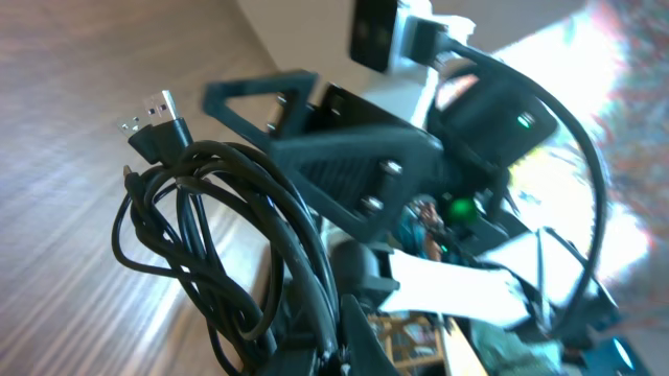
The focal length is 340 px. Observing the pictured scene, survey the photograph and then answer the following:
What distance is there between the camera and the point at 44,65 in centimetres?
29.2

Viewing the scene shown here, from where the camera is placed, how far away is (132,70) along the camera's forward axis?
0.382m

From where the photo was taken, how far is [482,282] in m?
0.423

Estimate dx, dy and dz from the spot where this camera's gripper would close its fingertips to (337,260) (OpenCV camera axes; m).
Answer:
(0.003, 0.049, 0.297)

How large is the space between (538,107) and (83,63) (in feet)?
1.315

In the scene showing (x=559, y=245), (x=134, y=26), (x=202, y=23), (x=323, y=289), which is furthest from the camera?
(x=202, y=23)

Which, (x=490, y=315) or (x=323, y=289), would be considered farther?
(x=490, y=315)

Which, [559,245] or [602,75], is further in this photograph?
[602,75]

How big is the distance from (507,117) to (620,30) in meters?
2.502

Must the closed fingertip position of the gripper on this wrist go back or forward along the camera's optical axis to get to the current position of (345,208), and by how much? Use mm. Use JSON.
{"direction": "forward", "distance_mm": 74}

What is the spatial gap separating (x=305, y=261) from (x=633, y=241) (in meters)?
3.654

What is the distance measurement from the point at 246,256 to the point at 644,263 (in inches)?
145.25

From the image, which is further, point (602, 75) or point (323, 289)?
point (602, 75)

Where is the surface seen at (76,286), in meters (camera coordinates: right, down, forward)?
(-0.195, 0.074, 0.253)

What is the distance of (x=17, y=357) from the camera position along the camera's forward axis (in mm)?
210

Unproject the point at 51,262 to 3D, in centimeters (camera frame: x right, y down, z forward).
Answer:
(-20.6, 5.4, 24.4)

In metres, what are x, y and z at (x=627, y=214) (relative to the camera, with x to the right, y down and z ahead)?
(2.290, 0.201, 2.623)

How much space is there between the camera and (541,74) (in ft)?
7.082

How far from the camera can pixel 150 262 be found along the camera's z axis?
1.033 ft

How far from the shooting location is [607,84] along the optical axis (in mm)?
2137

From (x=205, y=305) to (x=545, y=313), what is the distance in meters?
0.446

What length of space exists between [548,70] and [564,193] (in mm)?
979

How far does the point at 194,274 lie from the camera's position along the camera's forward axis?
11.1 cm

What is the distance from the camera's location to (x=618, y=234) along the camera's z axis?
273.0 centimetres

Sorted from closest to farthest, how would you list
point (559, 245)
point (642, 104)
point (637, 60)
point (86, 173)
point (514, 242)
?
point (86, 173) → point (514, 242) → point (559, 245) → point (637, 60) → point (642, 104)

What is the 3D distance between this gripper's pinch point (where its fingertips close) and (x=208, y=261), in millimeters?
46

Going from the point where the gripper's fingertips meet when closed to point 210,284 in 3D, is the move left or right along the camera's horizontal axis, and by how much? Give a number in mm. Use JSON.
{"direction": "left", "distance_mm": 39}
